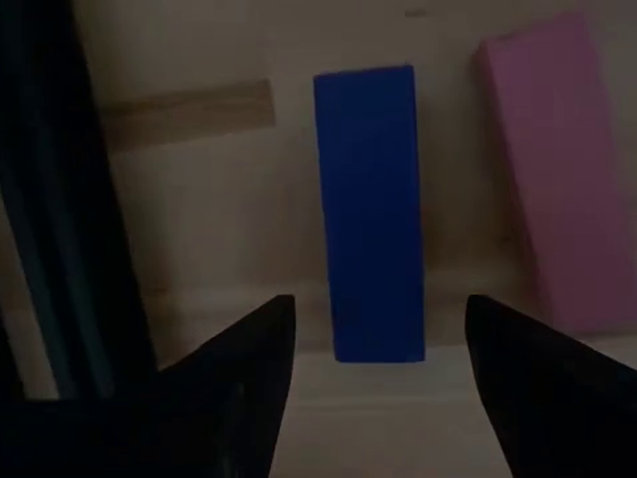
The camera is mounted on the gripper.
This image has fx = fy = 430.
Is this statement false or true: the pink block at (559, 173) is not to the right of the blue block at (369, 211)?
false
After turning the printed photo 180 degrees, which side of the pink block at (559, 173) is the blue block at (369, 211) on, left or right?
right
